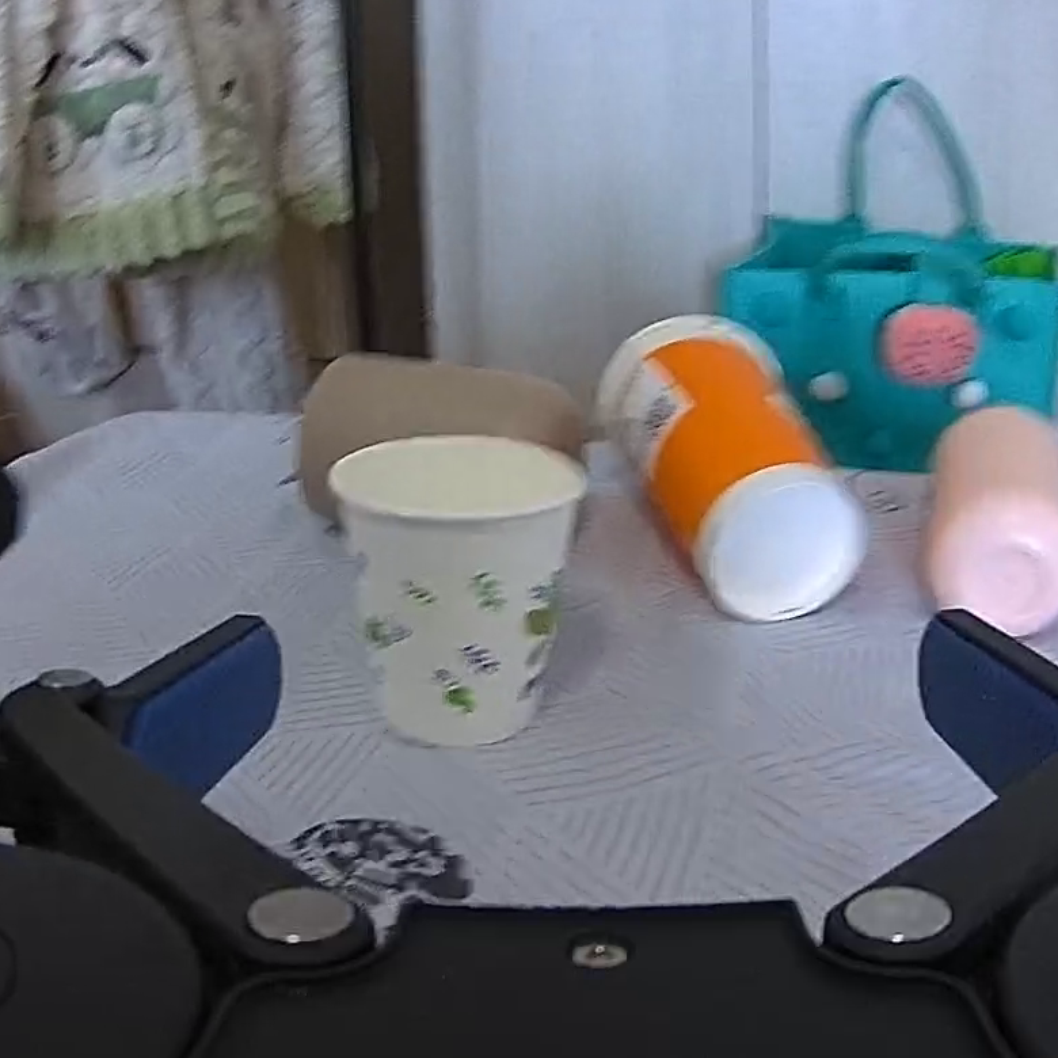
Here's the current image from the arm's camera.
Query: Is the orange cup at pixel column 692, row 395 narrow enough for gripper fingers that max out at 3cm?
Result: No
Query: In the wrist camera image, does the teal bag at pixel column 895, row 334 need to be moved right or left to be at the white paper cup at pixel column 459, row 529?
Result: Left
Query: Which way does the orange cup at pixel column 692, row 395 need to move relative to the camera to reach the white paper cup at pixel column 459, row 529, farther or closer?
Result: Closer
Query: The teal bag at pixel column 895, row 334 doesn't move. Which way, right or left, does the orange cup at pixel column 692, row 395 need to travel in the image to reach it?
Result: Right
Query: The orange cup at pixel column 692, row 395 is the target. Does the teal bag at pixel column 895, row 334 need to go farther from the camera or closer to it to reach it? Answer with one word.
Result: Closer
